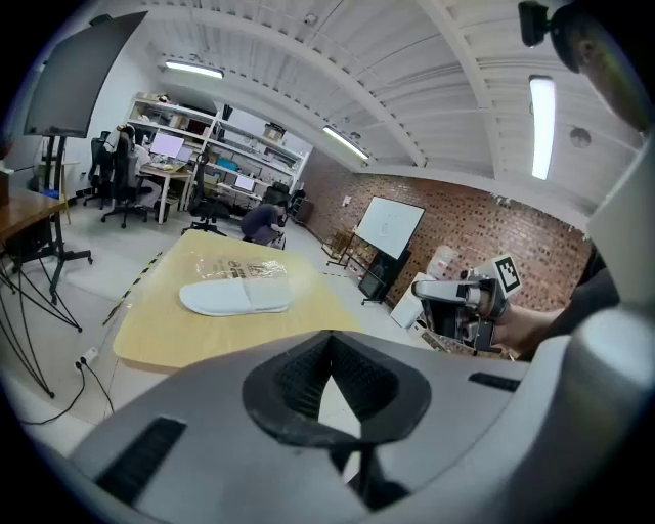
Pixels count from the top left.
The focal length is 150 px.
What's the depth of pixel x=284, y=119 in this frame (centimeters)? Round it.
The depth is 274cm.

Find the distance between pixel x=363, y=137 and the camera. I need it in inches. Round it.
Looks like 118in.

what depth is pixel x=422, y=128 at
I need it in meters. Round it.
Roughly 1.81m.

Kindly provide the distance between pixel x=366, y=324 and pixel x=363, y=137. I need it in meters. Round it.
approx 3.82m

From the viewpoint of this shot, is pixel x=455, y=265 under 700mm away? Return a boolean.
False

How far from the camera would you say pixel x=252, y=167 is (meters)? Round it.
3.71m.

